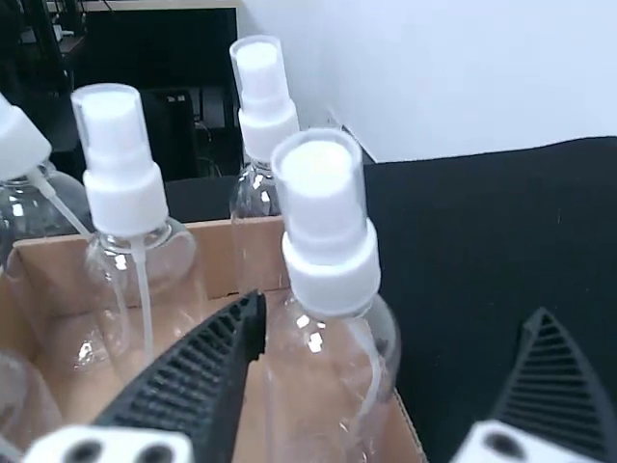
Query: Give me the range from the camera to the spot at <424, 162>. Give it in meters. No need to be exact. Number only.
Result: 0.41
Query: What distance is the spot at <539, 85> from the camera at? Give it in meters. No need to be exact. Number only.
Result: 0.61
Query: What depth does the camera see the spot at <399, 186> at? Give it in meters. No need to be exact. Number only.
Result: 0.37
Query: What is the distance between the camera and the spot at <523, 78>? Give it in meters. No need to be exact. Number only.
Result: 0.64
